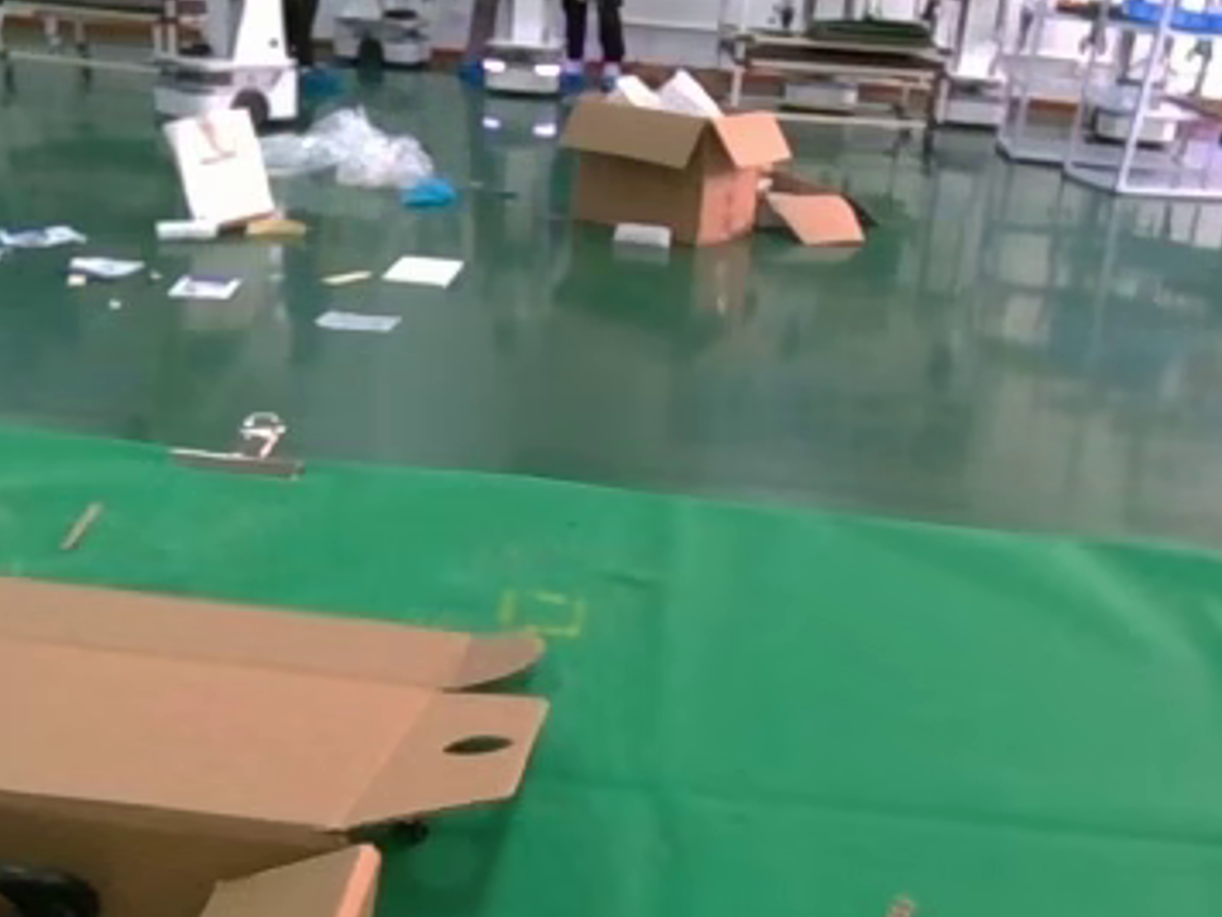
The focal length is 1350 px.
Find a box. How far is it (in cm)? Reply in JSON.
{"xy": [674, 170], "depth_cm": 397.4}
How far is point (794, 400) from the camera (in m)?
3.107
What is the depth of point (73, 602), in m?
0.603
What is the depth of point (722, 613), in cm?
63.4
